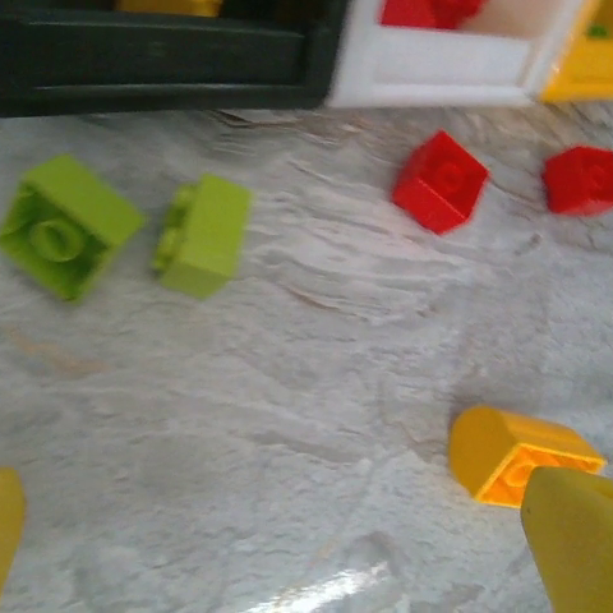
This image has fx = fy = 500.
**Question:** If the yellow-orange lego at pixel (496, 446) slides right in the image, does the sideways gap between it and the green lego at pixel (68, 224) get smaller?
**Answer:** no

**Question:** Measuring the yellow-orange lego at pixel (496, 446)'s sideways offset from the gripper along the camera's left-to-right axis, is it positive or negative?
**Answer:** positive

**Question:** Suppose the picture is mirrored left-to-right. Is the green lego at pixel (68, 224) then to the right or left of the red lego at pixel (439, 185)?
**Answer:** right

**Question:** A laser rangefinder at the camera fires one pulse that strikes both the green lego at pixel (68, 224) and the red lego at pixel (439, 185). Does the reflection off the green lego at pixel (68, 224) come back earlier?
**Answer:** yes

